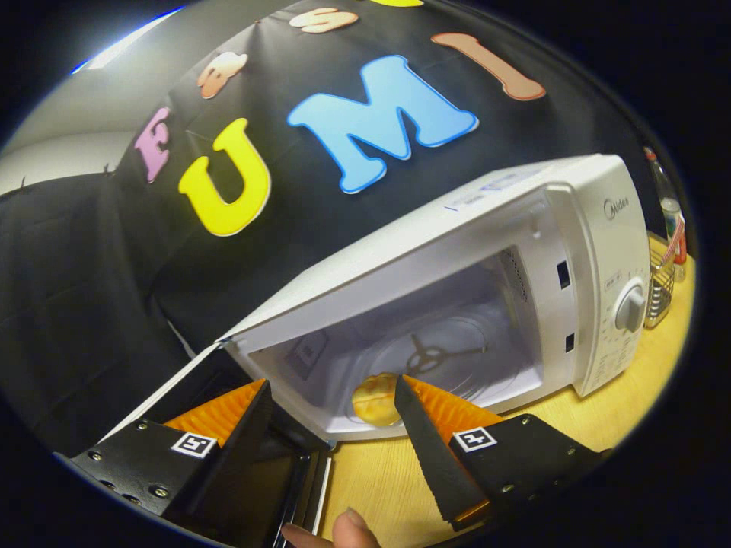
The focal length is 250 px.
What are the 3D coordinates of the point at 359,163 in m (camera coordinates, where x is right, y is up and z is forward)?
(-0.005, 0.252, 0.450)

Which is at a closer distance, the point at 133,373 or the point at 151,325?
the point at 133,373

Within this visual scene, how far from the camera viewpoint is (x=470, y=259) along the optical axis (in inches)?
6.10

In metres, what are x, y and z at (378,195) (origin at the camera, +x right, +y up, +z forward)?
(0.028, 0.178, 0.469)

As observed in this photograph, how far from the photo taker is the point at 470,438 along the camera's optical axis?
6.5cm

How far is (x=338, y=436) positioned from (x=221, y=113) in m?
0.869

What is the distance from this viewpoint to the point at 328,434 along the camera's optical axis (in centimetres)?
23.7

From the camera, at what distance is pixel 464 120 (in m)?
0.364

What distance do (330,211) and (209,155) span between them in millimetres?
419

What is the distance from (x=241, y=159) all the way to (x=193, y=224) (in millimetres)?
270

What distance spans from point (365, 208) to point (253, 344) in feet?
1.232

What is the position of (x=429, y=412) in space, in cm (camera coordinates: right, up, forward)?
(3.3, -7.4, 9.8)

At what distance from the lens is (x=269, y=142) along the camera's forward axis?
47.5cm

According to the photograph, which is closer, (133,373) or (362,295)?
(362,295)

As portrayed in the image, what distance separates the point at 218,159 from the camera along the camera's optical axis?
1.689 feet

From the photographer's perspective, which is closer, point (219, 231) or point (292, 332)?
point (292, 332)

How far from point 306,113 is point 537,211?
51.5cm

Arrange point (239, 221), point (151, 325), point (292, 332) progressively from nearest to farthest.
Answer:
1. point (292, 332)
2. point (239, 221)
3. point (151, 325)

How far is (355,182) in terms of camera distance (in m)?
0.468

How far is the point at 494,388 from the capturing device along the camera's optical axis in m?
0.219

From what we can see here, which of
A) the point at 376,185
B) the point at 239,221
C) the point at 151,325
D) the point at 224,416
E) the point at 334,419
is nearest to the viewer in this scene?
the point at 224,416

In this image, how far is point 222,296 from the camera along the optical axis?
2.102 ft

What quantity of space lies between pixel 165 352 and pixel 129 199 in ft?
2.386
